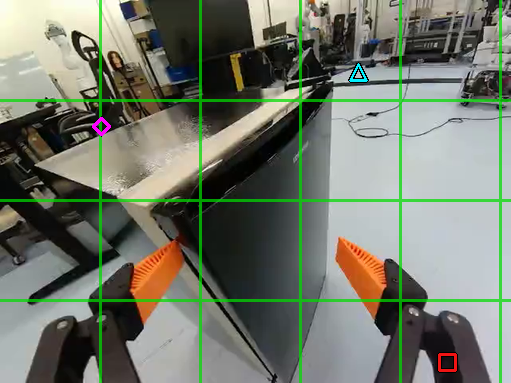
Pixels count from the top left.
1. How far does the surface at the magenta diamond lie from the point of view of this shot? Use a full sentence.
From the viewpoint of this photo, the surface at the magenta diamond is 4.0 ft away.
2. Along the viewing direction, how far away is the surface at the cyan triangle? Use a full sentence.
The distance from the camera to the surface at the cyan triangle comes out to 15.2 ft.
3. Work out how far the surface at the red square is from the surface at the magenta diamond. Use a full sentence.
A string stretched from the surface at the red square to the surface at the magenta diamond would measure 5.6 ft.
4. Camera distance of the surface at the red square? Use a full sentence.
The surface at the red square sits 0.3 ft from the camera.
